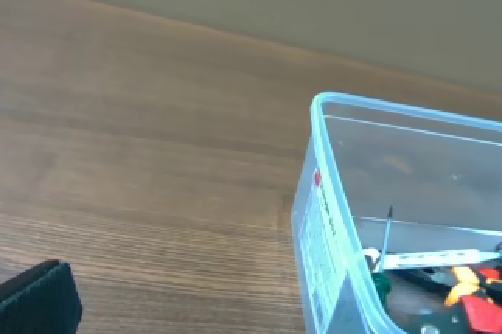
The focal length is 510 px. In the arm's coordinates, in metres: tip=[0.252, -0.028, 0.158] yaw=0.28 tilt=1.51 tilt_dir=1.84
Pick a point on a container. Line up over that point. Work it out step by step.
Container: at (485, 182)
Spot straight below the gripper: below the picture
Gap right in the picture ≈ 0.168 m
Gap up in the picture ≈ 0.240 m
Picture right, in the arm's axes = (cos(yaw), sin(yaw)) = (cos(0.28), sin(0.28)) = (0.961, 0.276)
Picture up, in the arm's axes = (-sin(yaw), cos(yaw)) = (-0.276, 0.961)
Move = gap right × picture right + gap up × picture up = 0.168 × (0.961, 0.276) + 0.240 × (-0.276, 0.961) = (0.095, 0.277) m
Goal = tip + move = (0.252, -0.028) + (0.095, 0.277) = (0.347, 0.249) m
Distance to move = √(0.095² + 0.277²) = 0.293 m
Already lined up (within 0.02 m)? 0.293 ≥ 0.02, so no
